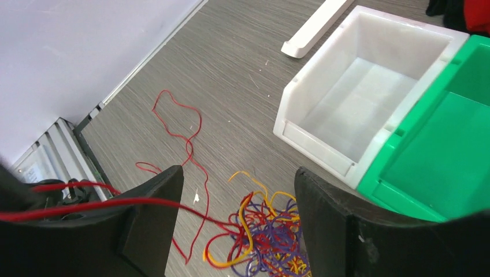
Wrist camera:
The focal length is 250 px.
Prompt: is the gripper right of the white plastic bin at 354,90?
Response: no

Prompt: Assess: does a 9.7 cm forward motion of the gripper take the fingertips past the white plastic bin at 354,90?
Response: no

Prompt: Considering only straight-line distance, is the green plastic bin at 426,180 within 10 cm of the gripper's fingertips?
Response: no

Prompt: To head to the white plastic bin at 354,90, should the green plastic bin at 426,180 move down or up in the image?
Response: up

